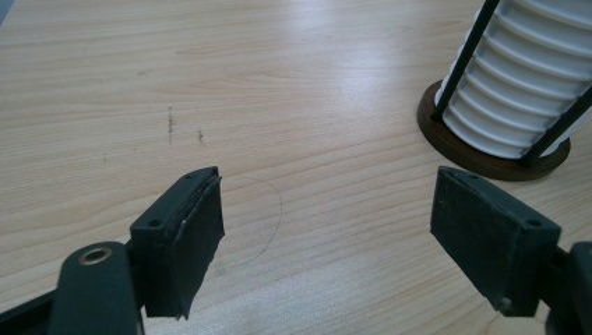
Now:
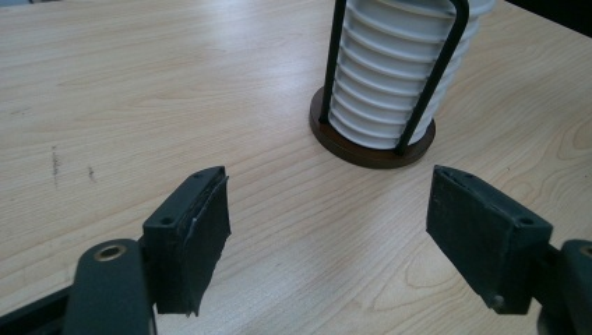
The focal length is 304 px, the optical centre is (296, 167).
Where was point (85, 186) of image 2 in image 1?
[195, 147]
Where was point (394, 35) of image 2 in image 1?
[568, 23]
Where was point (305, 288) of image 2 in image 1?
[407, 291]
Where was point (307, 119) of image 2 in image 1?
[415, 114]
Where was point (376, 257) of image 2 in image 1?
hidden
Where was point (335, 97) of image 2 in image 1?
[459, 92]
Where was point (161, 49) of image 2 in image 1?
[269, 29]
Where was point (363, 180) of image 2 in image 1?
hidden
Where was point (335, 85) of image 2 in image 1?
[463, 79]
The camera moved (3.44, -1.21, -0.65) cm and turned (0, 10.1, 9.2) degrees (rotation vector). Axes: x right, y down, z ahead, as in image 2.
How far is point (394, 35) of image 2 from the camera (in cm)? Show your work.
Same point in image 1: (568, 23)
Lens distortion: small
Corrected for the turn = (568, 23) rotated by (0, -10.1, -9.2) degrees = (462, 7)
Disparity in x = 462 - 394 = 68 px
Pixels from centre = 462 - 296 = 166 px
Depth = (focal length * move right - pixels from centre * move ahead) / disparity = (304 * 3.44 - 166 * (-0.65)) / 68 = (1045.76 - (-107.9)) / 68 = 1153.66 / 68 = 17.0 cm
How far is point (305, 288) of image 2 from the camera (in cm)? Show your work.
Same point in image 1: (407, 291)
Lens distortion: small
Corrected for the turn = (407, 291) rotated by (0, -10.1, -9.2) degrees = (367, 270)
Disparity in x = 367 - 305 = 62 px
Pixels from centre = 367 - 296 = 71 px
Depth = (focal length * move right - pixels from centre * move ahead) / disparity = (304 * 3.44 - 71 * (-0.65)) / 62 = (1045.76 - (-46.15)) / 62 = 1091.91 / 62 = 17.6 cm
